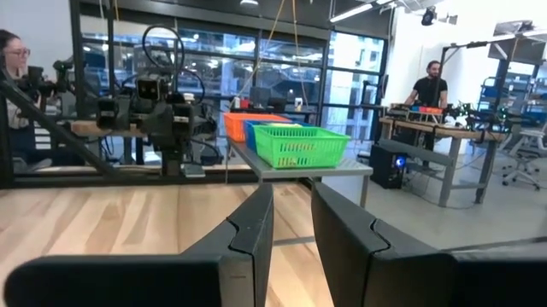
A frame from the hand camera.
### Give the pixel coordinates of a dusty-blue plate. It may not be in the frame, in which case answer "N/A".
N/A

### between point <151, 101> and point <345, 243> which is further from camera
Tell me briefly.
Point <151, 101>.

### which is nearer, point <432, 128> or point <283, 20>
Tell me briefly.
Going with point <432, 128>.

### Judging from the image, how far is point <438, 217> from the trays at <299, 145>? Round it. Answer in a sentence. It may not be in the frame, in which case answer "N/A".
It comes to 9 feet.

